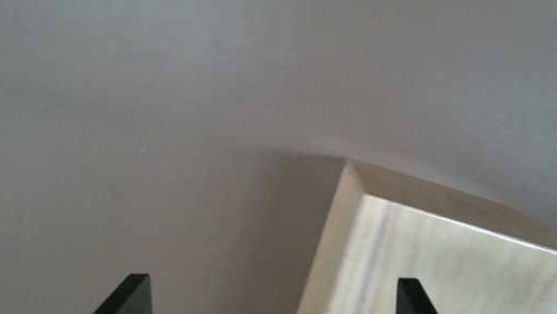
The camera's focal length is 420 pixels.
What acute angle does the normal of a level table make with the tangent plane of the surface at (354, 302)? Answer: 88°.
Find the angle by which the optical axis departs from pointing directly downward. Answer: 10°.
